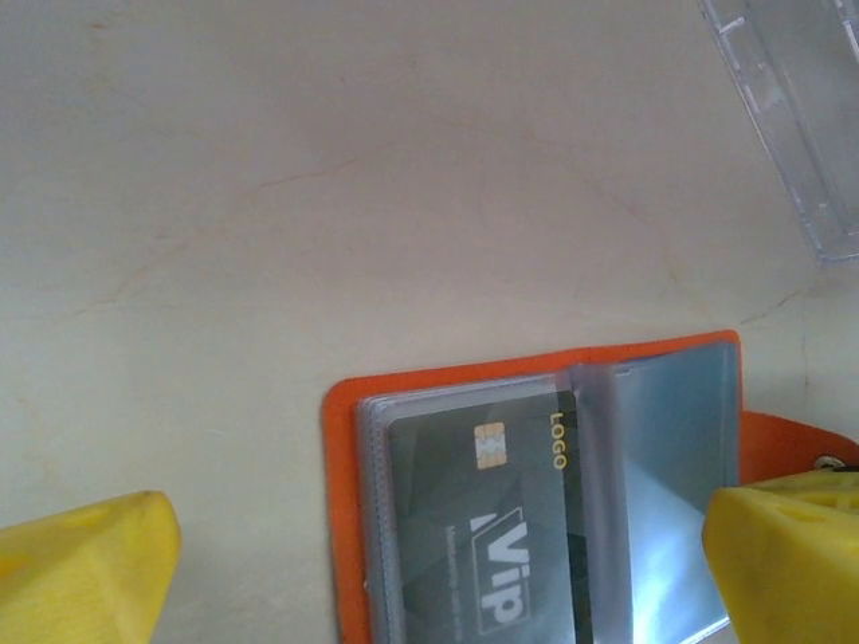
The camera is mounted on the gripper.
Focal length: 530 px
TCP approach distance the holder located at x=342, y=511: 3 centimetres
left or right from the jaws to the dark credit card located at x=497, y=529: Right
left/right shift for the holder located at x=342, y=511: Left: 2 centimetres
the dark credit card located at x=497, y=529 depth value: 14 centimetres
in-hand camera vertical offset from the gripper axis to the dark credit card located at x=497, y=529: Down: 3 centimetres
